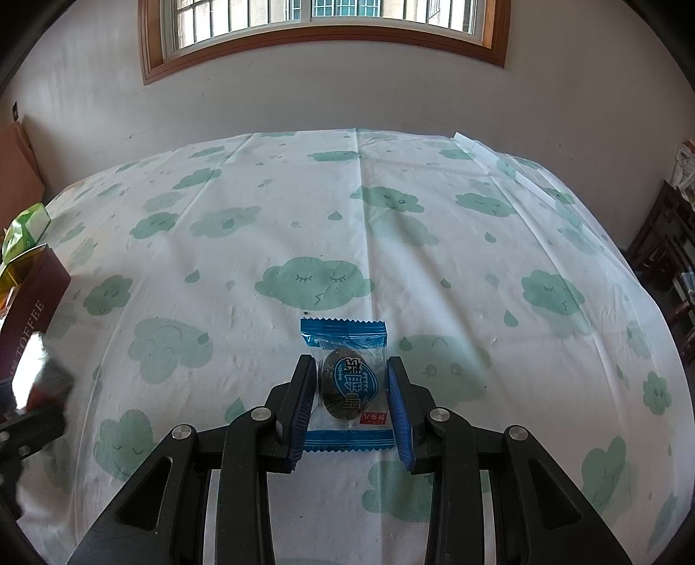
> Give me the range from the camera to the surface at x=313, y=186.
24.9cm.
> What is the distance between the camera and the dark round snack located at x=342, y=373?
10.5cm.
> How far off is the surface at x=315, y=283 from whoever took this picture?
16.6cm.
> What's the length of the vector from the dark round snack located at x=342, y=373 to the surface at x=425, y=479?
6.2cm.
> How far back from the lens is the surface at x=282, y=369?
12.9cm.
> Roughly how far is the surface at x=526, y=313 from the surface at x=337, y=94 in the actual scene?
102.4cm.
